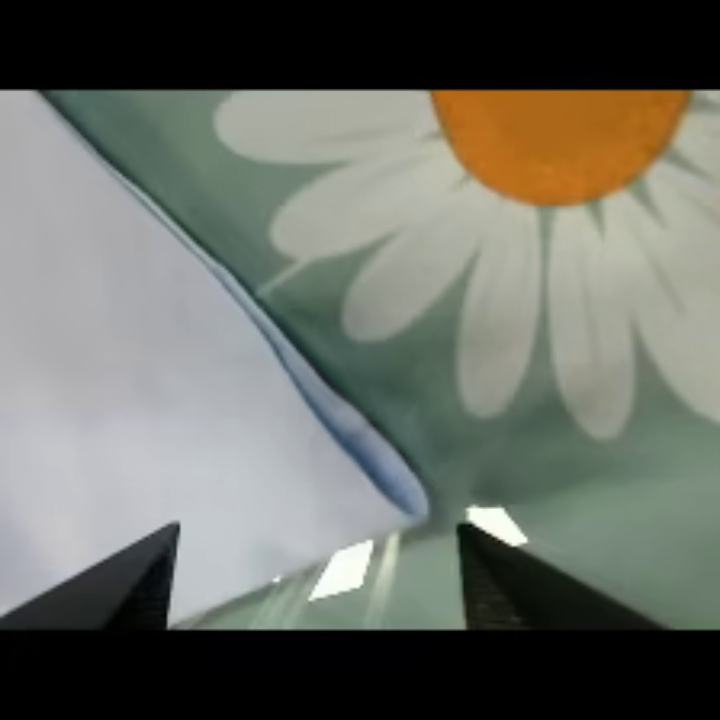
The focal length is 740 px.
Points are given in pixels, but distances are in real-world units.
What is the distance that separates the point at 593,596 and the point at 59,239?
0.154m

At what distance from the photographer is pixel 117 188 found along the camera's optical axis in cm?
17.6

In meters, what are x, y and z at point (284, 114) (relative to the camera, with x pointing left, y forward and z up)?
(0.006, 0.148, 0.057)

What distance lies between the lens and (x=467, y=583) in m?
0.188

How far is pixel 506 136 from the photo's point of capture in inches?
5.24

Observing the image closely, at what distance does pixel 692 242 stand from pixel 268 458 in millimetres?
121

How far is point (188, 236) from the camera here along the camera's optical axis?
6.93 inches

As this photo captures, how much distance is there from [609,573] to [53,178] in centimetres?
16.9

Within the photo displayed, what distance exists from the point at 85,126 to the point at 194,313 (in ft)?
0.164

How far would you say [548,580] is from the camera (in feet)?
0.508

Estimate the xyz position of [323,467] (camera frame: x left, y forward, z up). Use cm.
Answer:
(-0.3, 20.2, -1.9)

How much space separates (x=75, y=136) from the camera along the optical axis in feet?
0.566

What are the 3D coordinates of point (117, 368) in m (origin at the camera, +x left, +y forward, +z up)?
(0.057, 0.214, 0.009)

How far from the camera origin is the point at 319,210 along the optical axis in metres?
0.157

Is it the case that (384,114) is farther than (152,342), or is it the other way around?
(152,342)

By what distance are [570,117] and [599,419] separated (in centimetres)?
6.5

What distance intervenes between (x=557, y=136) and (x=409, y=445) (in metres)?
0.083

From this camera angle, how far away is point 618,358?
0.149 metres

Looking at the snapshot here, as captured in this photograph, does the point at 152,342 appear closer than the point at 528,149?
No

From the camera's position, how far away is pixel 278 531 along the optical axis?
0.226 metres
